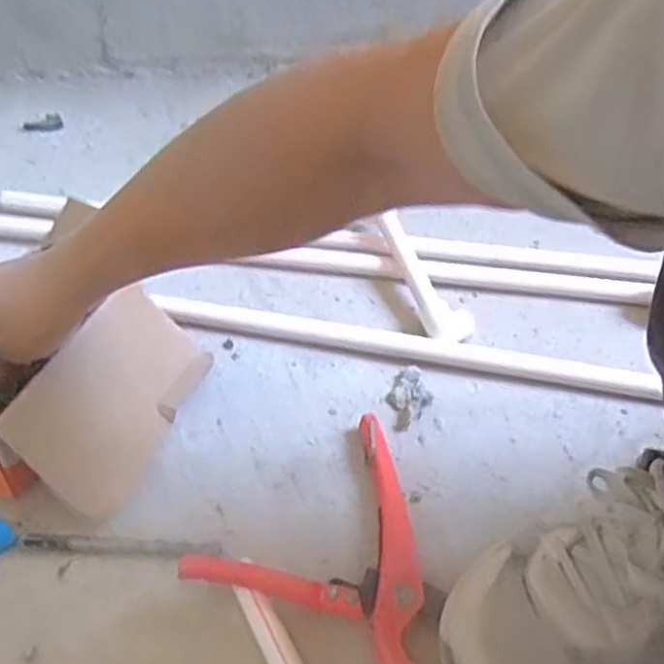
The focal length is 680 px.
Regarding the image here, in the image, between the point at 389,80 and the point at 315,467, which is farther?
the point at 315,467

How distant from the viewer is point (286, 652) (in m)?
0.450

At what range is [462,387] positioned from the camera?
613 mm

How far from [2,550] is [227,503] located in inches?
6.34

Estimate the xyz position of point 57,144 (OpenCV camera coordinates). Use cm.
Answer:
(-32.9, -22.5, 83.1)

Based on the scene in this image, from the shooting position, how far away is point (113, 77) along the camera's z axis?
86.5 cm

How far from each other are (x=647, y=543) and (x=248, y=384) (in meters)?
0.346

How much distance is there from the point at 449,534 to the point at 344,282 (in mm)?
271

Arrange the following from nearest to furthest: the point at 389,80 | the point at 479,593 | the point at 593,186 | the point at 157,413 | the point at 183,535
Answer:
the point at 593,186, the point at 389,80, the point at 479,593, the point at 183,535, the point at 157,413

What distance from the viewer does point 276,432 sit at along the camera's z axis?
0.579m

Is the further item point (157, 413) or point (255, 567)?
point (157, 413)

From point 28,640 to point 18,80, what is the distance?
677 mm

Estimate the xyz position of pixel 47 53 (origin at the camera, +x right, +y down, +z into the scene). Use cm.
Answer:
(-34.6, -33.8, 84.4)

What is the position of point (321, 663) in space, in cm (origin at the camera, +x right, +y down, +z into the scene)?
(-0.7, 22.1, 45.1)

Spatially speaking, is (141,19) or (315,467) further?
(141,19)

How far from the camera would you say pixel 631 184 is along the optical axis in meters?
0.216

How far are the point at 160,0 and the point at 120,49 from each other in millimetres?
79

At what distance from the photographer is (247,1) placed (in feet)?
2.753

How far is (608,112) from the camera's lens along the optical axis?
0.205m

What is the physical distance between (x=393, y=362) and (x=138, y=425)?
230mm

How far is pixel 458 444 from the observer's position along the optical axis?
576mm

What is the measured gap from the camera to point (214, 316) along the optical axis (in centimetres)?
63.3

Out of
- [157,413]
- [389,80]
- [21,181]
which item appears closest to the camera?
[389,80]
